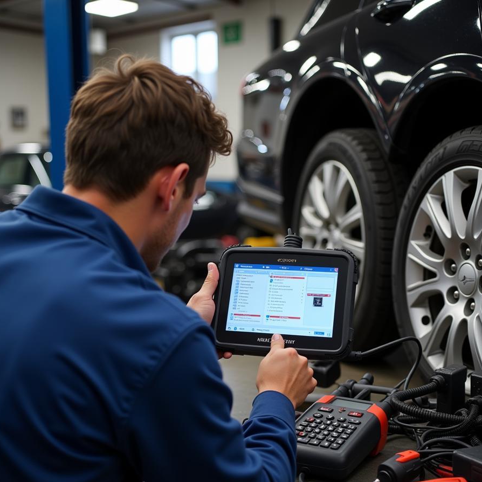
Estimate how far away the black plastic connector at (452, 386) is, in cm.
146.5
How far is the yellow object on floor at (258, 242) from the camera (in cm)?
606.2
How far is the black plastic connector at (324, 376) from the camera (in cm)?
185.5
